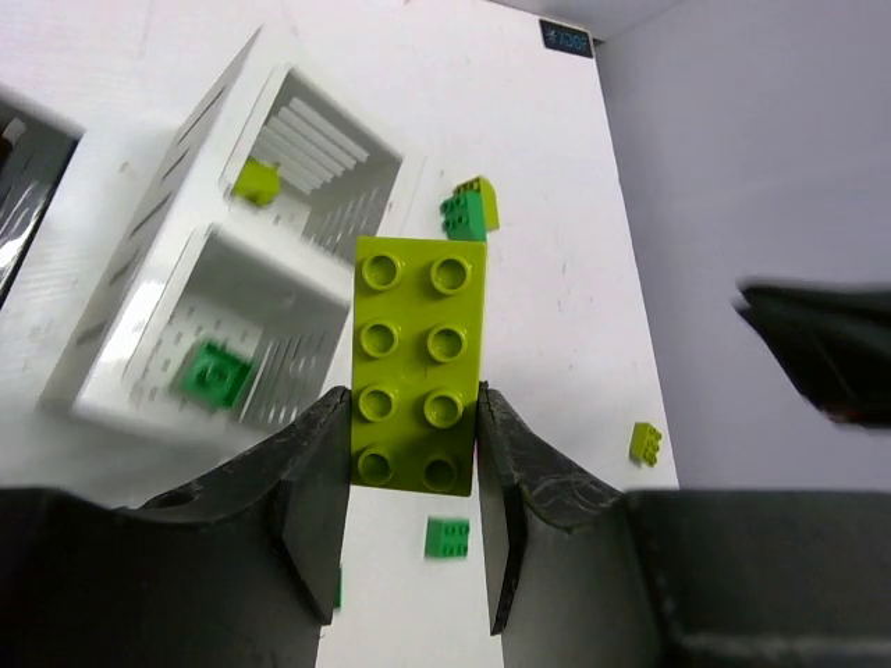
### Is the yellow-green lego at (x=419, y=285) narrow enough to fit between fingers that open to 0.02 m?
No

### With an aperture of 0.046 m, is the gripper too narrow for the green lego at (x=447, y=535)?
No

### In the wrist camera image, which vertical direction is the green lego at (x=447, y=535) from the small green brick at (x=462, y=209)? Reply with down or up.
Down

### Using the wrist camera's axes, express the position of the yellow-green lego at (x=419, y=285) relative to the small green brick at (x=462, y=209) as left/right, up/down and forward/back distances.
0.028 m to the left, 0.101 m down, 0.346 m back

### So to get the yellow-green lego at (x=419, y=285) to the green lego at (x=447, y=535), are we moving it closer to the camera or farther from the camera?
Farther

